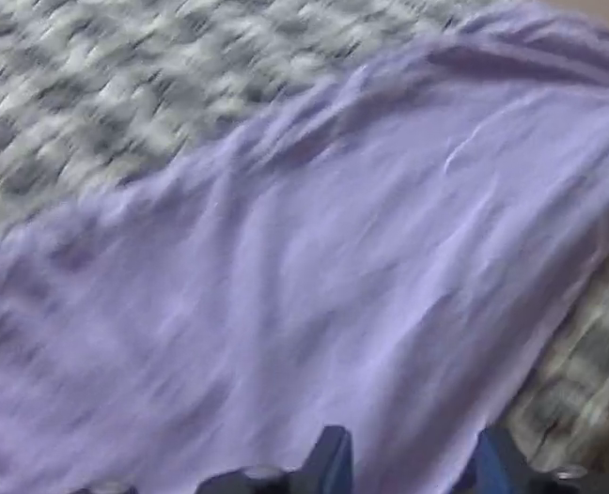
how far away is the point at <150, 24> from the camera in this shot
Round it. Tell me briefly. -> The depth is 28 centimetres.
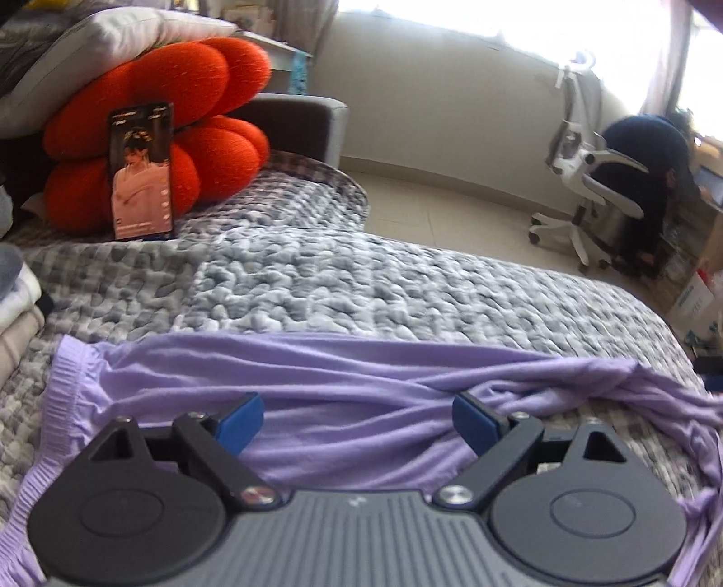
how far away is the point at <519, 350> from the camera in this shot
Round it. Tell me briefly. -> The depth is 21 centimetres.
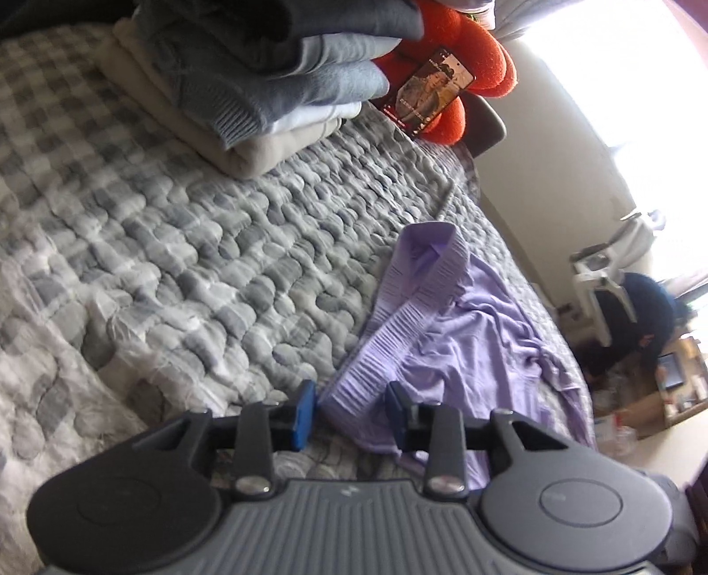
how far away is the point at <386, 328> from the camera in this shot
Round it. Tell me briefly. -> The depth is 19 centimetres.
